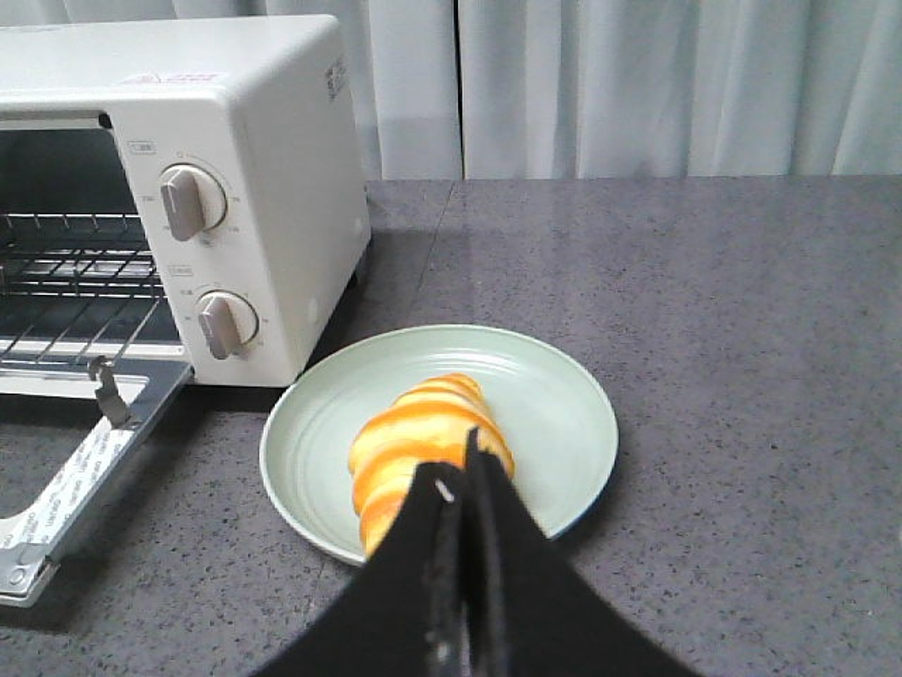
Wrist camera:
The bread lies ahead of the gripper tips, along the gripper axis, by 19.4 cm.
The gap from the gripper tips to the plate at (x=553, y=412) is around 30.7 cm.
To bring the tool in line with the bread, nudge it left.
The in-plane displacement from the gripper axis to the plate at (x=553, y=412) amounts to 5.9 cm to the right and 12.6 cm down.
